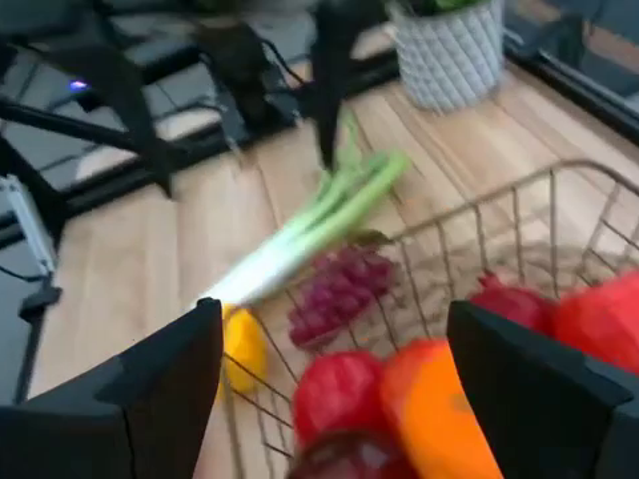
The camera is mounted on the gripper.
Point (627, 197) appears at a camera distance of 16.8 in.
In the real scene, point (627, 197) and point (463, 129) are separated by 7.7 in, point to point.
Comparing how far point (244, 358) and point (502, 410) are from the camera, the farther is point (244, 358).
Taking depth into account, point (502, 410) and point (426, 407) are 6.3 in apart.
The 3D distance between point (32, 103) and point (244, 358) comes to 19.3 in.
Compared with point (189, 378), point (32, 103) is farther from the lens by 19.5 in.
